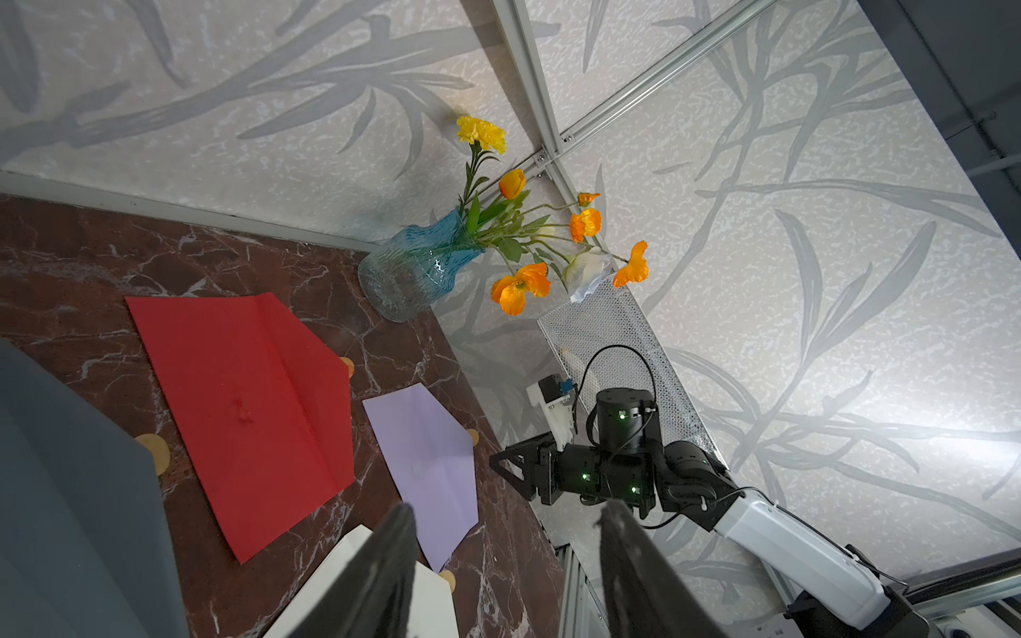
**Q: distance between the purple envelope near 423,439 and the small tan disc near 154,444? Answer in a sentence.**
The 3D distance between the purple envelope near 423,439 and the small tan disc near 154,444 comes to 14.0 inches.

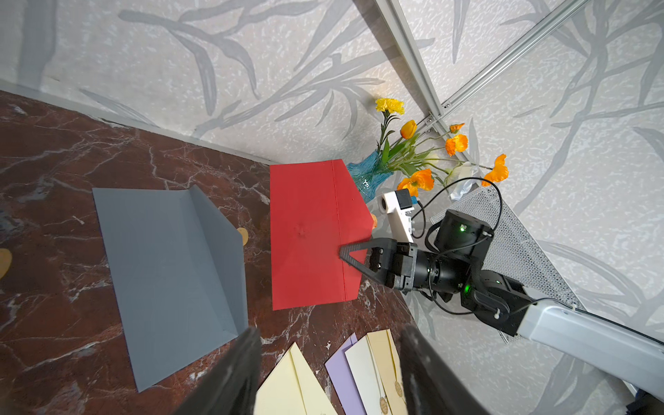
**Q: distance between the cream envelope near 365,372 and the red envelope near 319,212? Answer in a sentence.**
The 3D distance between the cream envelope near 365,372 and the red envelope near 319,212 comes to 12.5 inches.

